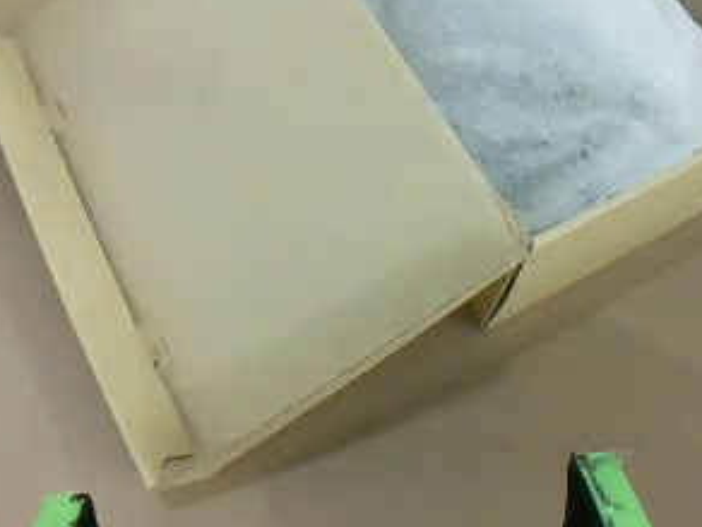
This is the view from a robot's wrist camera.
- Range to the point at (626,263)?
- It's roughly 23.5 in from the lens.
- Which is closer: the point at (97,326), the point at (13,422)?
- The point at (97,326) is in front.
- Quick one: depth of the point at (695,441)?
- It's 21.5 in away.
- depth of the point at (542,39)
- Roughly 21.5 in from the viewpoint.
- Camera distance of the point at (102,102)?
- It's 23.5 in away.
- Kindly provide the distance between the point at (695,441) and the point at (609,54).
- They're about 10.3 in apart.
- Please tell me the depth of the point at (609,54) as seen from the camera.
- That's 21.3 in.
